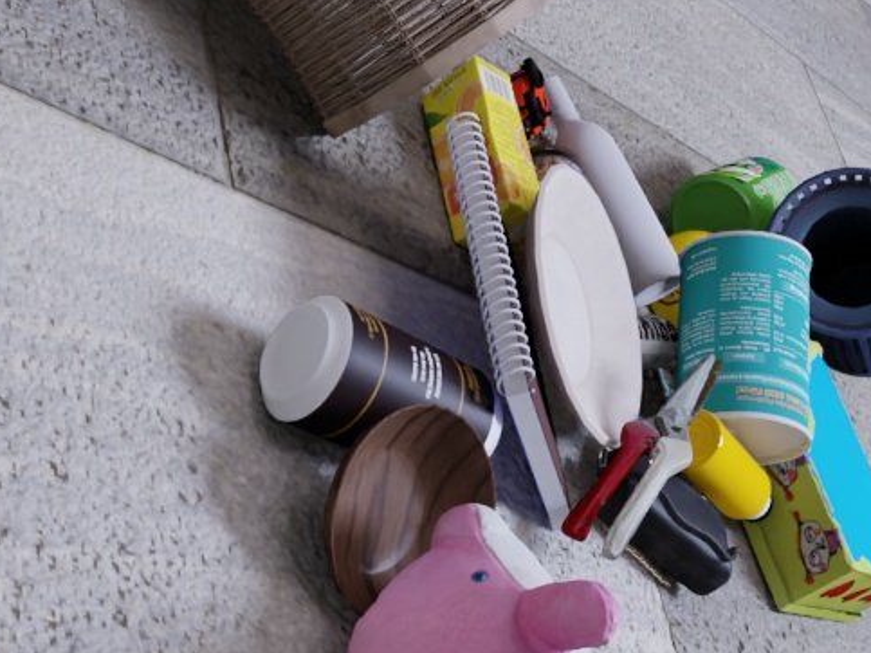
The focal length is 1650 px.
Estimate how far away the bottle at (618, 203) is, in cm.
130.8
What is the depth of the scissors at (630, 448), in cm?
106.3
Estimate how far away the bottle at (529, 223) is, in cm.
120.2
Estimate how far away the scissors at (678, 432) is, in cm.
122.0
